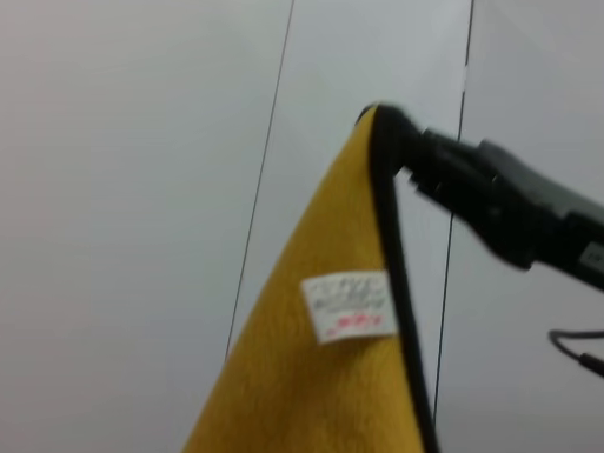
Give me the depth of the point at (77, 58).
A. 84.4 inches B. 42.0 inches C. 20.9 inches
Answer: C
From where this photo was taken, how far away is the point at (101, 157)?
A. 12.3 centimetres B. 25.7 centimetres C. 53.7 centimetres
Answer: C
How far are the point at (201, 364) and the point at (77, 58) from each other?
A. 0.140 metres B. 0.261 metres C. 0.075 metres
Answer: B
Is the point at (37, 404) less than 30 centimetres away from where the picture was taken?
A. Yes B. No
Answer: B
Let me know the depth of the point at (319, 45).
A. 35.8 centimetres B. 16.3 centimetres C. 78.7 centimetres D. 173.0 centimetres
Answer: C
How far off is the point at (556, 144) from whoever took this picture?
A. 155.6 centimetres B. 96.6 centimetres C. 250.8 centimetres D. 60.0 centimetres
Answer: B
